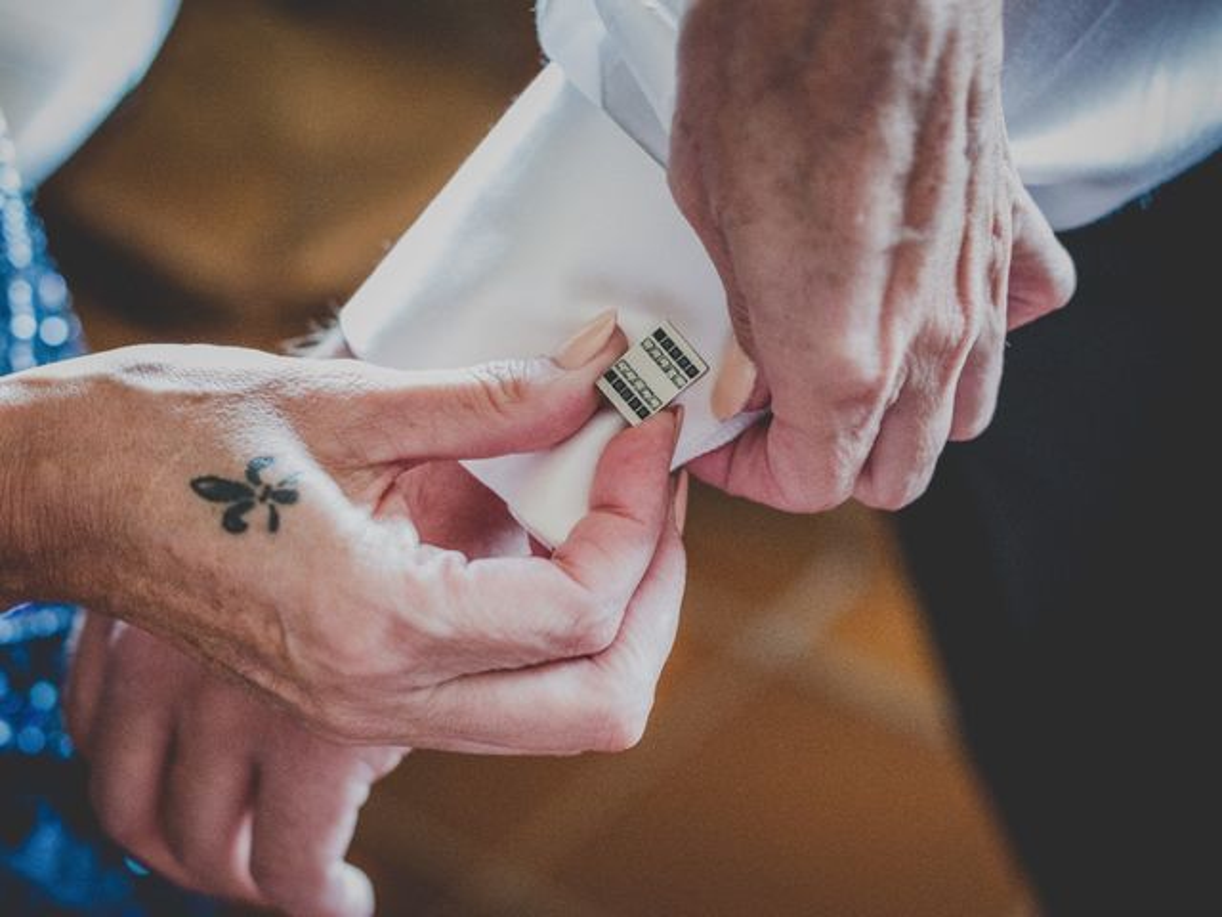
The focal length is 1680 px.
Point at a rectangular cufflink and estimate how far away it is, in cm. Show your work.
Position in the image: (652, 375)
Edges: (613, 404), (690, 344)
Apparent size = sqrt((690 - 613)^2 + (404 - 344)^2) = 98 px
Actual size: about 1.7 cm
Distance from the camera = focal length * actual size / apparent size = 1680 * 1.7 / 98 = 29.1 cm
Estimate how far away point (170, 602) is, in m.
0.286
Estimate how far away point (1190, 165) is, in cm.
34.3
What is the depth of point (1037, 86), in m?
0.328
